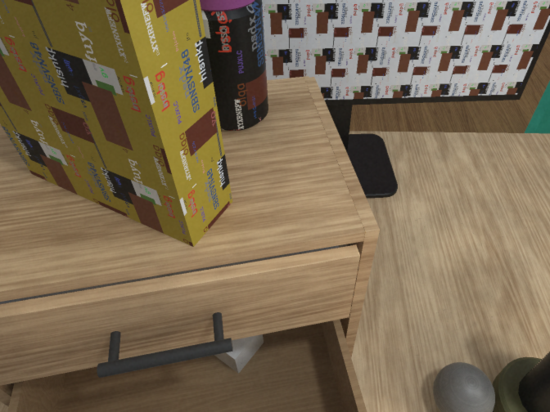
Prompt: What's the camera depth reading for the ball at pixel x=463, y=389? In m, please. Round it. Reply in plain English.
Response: Estimated at 0.44 meters.

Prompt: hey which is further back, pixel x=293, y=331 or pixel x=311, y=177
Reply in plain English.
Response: My answer is pixel x=293, y=331.

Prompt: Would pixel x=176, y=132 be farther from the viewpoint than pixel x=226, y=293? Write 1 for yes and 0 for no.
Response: 0

